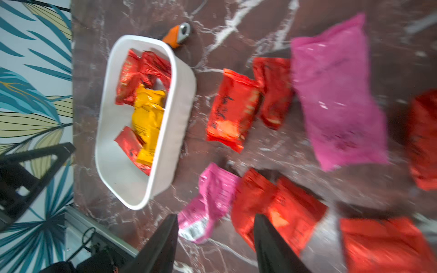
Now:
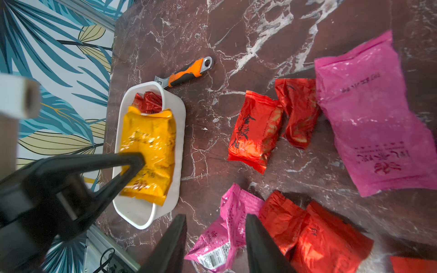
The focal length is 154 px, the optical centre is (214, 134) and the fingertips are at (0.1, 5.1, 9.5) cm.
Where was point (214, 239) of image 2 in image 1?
[193, 214]
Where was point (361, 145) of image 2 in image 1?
[326, 125]
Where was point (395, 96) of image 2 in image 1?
[359, 80]
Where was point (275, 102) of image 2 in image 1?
[253, 83]
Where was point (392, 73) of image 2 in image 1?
[358, 58]
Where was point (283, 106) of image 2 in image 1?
[260, 87]
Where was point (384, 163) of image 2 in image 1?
[343, 142]
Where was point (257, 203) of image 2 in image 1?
[234, 180]
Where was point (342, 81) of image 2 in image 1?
[315, 63]
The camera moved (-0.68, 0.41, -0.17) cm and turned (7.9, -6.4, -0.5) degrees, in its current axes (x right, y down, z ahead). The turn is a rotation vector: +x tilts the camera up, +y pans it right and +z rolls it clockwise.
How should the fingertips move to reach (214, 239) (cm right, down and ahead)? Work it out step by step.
Match in image 1: (193, 214)
Lens distortion: small
Corrected for the turn = (193, 214) rotated by (-7.9, 6.4, 0.5) degrees = (208, 242)
Parallax in x = 208 - 214 = -6 px, too small to triangulate
Estimated depth ~ 20.0 cm
Right of the camera ~ -0.1 cm
Down from the camera ~ 12.8 cm
Offset = (right, down, depth) - fingertips = (-0.1, 12.8, 20.0) - (0.1, 5.1, 9.5) = (-0.2, 7.7, 10.5) cm
Is that point where the fingertips would close? no
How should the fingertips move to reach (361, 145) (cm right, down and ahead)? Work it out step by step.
Match in image 1: (326, 125)
Lens distortion: small
Corrected for the turn = (326, 125) rotated by (-7.9, 6.4, 0.5) degrees = (355, 148)
Parallax in x = 355 - 361 = -6 px, too small to triangulate
Estimated depth ~ 13.5 cm
Right of the camera = (x - centre x) * depth / focal length = (361 - 214) * 13.5 / 154 = 12.9 cm
Down from the camera = (y - centre y) * depth / focal length = (145 - 134) * 13.5 / 154 = 1.0 cm
Offset = (right, down, depth) - fingertips = (12.9, 1.0, 13.5) - (0.1, 5.1, 9.5) = (12.8, -4.1, 4.0) cm
Is that point where the fingertips would close? no
